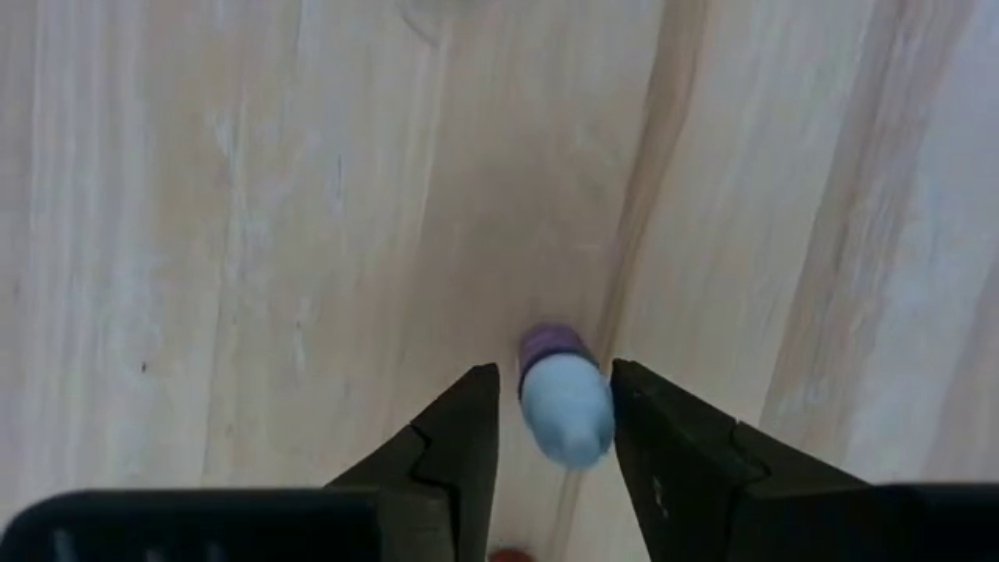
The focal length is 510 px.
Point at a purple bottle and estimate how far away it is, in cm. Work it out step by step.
Pixel: (558, 397)
Edges: (523, 415), (603, 376)
Size in the image = √((603 − 523)² + (415 − 376)²) = 89 px
Real size ≈ 1.7 cm
Distance = focal length × real size / size in the image = 510 × 1.7 / 89 = 9.7 cm
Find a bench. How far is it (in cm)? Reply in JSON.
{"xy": [234, 234], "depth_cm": 12.2}
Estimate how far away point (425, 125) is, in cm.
11.9
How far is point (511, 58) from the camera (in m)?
0.12
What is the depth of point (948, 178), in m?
0.12
